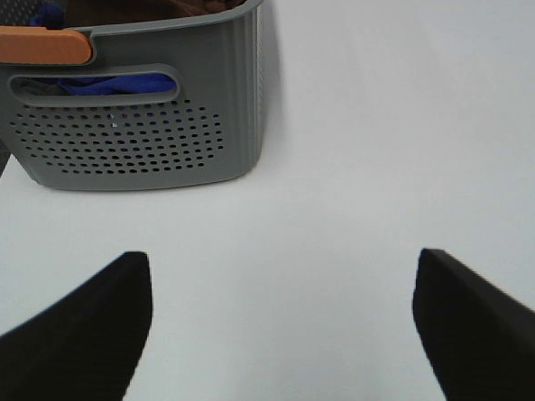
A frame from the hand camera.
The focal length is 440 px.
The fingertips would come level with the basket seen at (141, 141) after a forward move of 10 inches.
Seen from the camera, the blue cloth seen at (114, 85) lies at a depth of 13 inches.
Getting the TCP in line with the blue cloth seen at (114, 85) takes 5 inches left and 0 inches up.
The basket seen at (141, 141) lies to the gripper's left.
